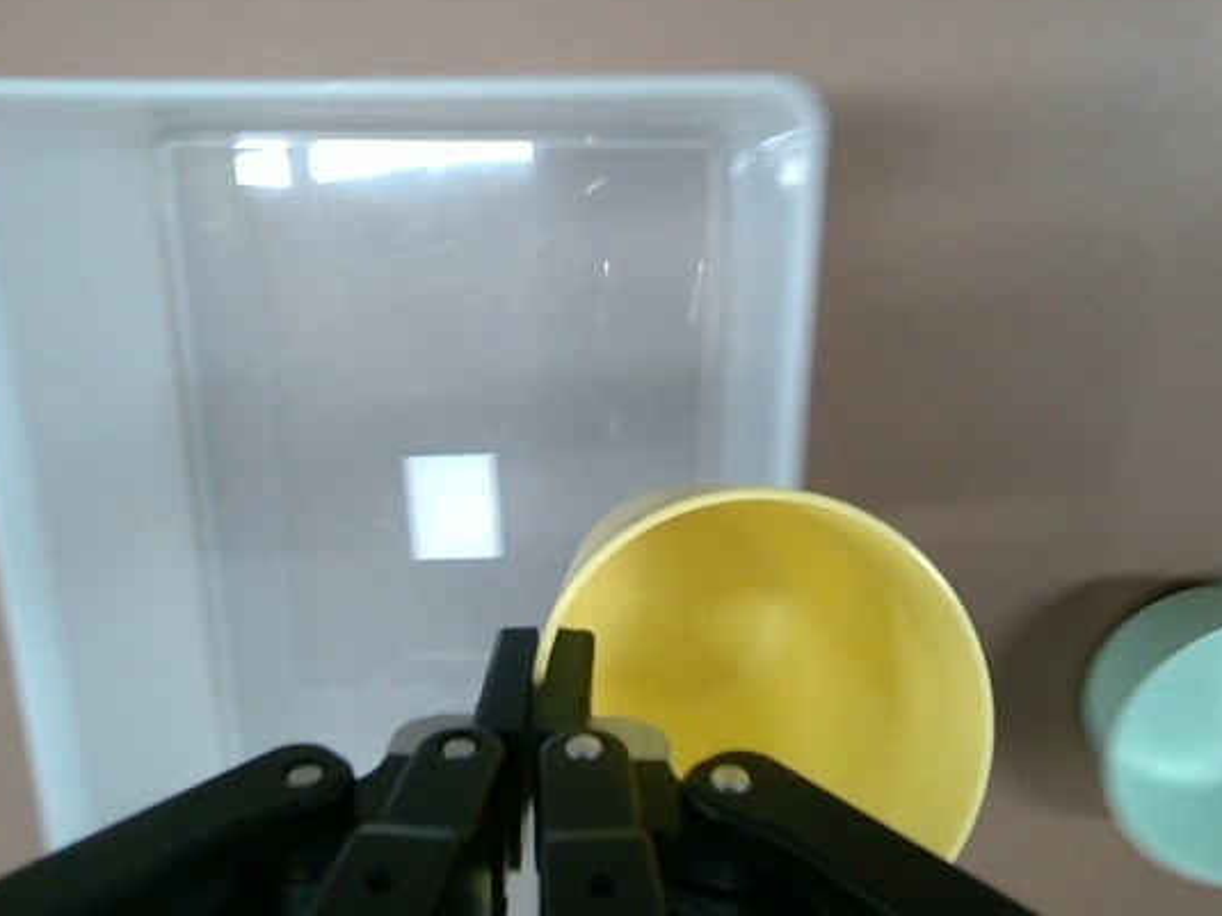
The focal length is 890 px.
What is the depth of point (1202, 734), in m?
0.381
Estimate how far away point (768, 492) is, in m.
0.158
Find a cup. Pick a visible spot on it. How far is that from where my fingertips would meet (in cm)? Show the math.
Where the fingertips would meet: at (543, 712), depth: about 16.4 cm
Cup: at (766, 620), depth: about 21.5 cm
Ahead = object depth - fingertip depth = 21.5 - 16.4 = 5.1 cm
Right of the fingertips: about 5.1 cm
Down from the fingertips: about -0.3 cm
Straight-line distance = sqrt(ahead^2 + right^2 + down^2) = sqrt(5.1^2 + 5.1^2 + (-0.3)^2) = 7.2 cm
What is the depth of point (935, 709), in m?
0.162
